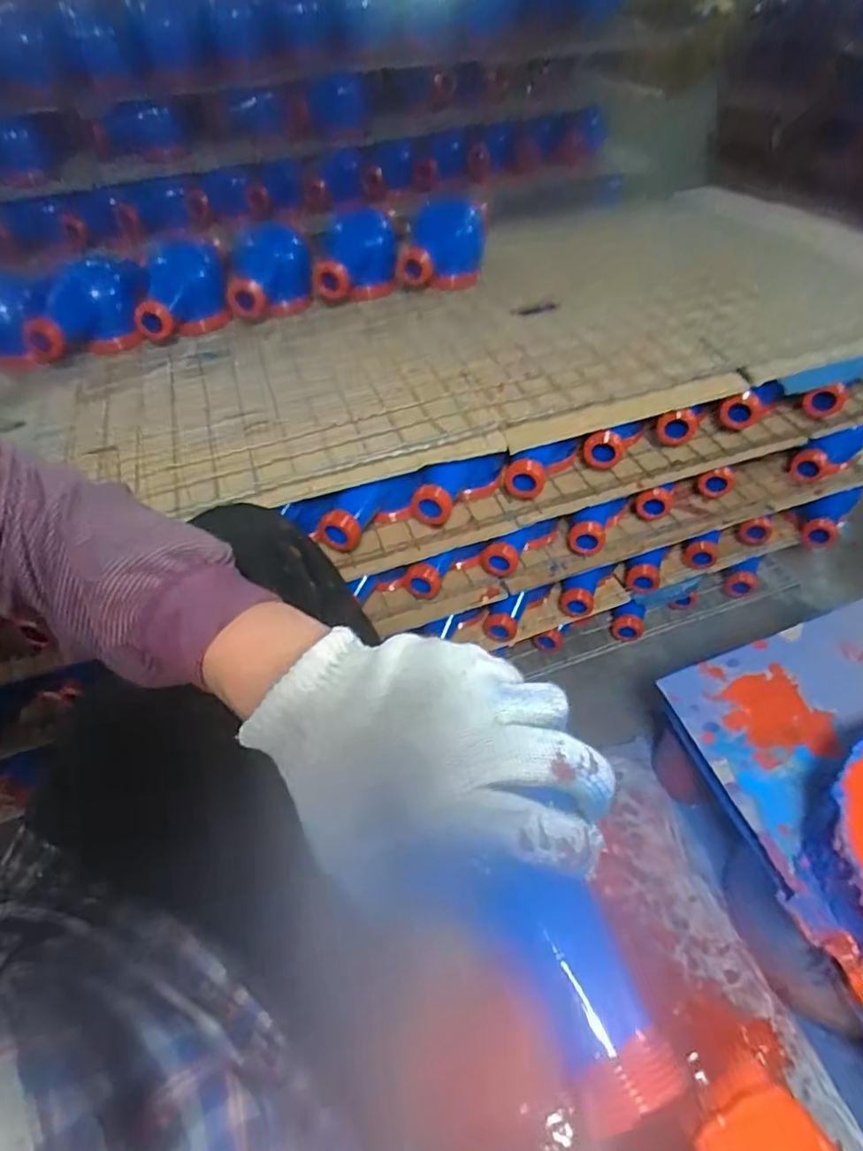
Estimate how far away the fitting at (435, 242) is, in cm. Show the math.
Opposite edges: (440, 197), (441, 288)
True size ~ 11.7 cm
Size in pixels = sqrt((441 - 440)**2 + (288 - 197)**2) = 91 px
Focal length ~ 620 px
Depth = focal length * true size / size in pixels = 620 * 11.7 / 91 = 79.7 cm
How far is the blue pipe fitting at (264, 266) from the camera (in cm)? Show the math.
Opposite edges: (269, 223), (269, 317)
True size ~ 12.4 cm
Size in pixels = 317 - 223 = 94 px
Depth = focal length * true size / size in pixels = 620 * 12.4 / 94 = 81.8 cm
